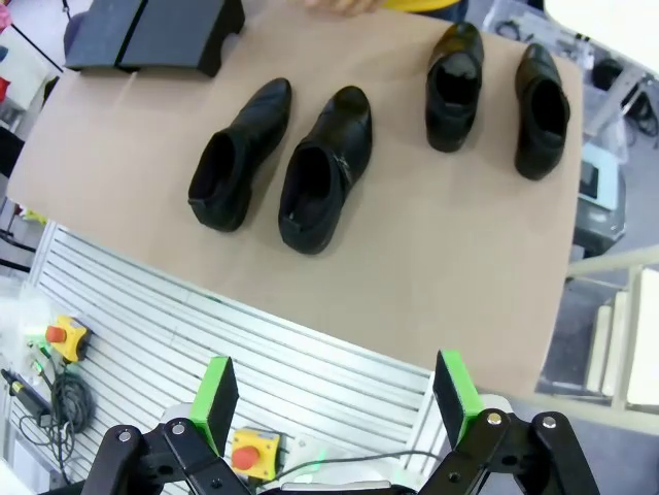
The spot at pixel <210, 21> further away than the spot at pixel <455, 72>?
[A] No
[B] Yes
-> B
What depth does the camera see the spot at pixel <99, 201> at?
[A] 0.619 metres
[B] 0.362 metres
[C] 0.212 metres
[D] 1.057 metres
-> A
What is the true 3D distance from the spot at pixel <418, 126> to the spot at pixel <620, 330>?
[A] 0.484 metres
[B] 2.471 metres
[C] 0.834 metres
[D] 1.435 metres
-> C
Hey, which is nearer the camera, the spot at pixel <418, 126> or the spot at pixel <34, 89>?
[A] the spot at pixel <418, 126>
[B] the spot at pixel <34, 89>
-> A
